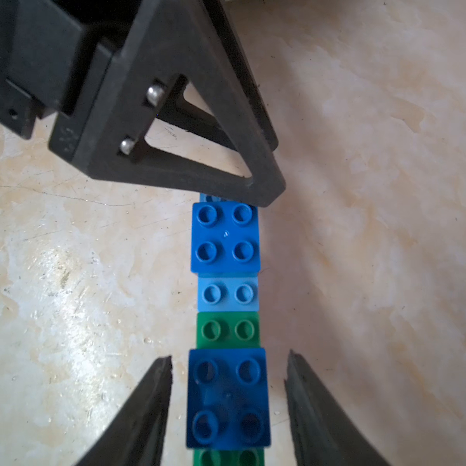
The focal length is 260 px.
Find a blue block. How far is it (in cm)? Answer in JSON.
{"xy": [227, 379], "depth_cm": 9.8}
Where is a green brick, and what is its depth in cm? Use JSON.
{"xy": [224, 329], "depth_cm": 11.1}
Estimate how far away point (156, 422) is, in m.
0.080
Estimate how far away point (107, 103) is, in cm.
8.5
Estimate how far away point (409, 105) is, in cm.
26.2
